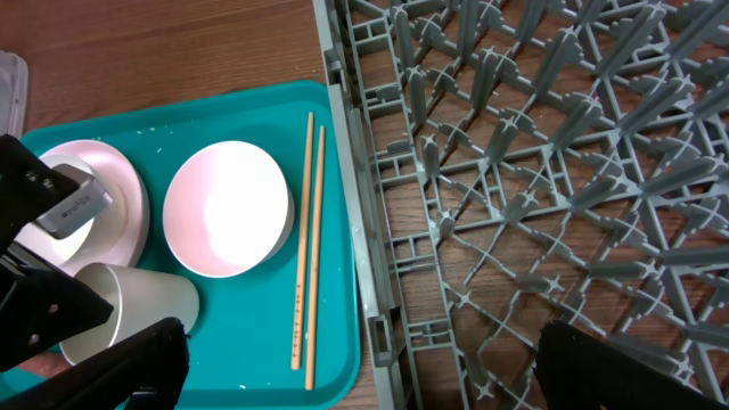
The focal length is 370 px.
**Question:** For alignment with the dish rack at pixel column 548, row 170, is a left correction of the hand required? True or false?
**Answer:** False.

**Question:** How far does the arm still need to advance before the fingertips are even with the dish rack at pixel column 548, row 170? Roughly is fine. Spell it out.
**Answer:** Two hundred fifteen millimetres.

